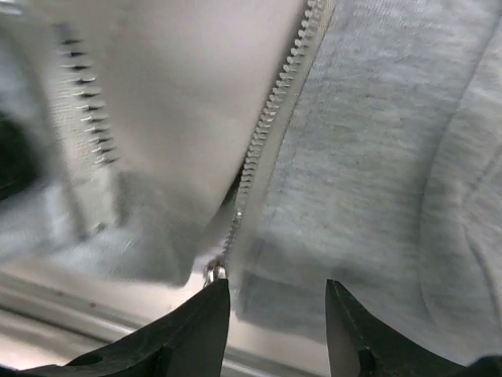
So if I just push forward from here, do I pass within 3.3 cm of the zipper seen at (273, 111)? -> No
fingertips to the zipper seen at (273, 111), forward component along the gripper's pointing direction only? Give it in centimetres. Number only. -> 3.3
